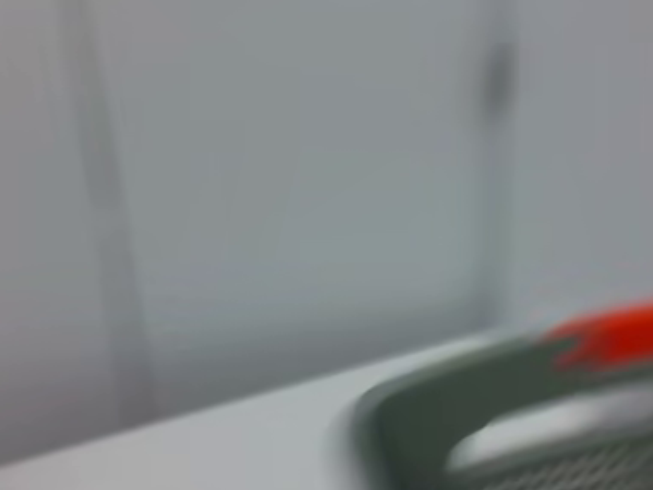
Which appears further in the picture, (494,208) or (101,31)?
(494,208)

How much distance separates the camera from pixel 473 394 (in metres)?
0.47

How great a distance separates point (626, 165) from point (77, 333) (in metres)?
0.44

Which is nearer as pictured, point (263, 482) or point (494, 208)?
point (263, 482)

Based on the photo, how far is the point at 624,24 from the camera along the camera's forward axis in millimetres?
732

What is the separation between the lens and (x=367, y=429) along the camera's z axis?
16.83 inches

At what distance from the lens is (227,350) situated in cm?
84.0

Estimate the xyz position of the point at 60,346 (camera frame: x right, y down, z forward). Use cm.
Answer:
(-20.6, 7.9, 80.4)

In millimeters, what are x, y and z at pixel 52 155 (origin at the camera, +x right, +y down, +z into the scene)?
(-193, -64, 731)

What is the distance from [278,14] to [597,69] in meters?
0.23

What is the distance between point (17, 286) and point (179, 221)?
12.9 cm

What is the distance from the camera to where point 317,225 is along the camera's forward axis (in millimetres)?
805

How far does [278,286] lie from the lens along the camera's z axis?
0.82 meters

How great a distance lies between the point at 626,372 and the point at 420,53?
0.34m

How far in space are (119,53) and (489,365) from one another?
14.70 inches

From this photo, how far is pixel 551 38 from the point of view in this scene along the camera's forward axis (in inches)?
29.22

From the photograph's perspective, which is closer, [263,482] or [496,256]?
[263,482]

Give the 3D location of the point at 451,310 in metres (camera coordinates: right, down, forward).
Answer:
(0.104, 0.055, 0.863)

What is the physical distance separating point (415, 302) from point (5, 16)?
15.22 inches

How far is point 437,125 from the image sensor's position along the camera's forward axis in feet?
2.57

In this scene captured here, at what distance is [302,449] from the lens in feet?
2.33
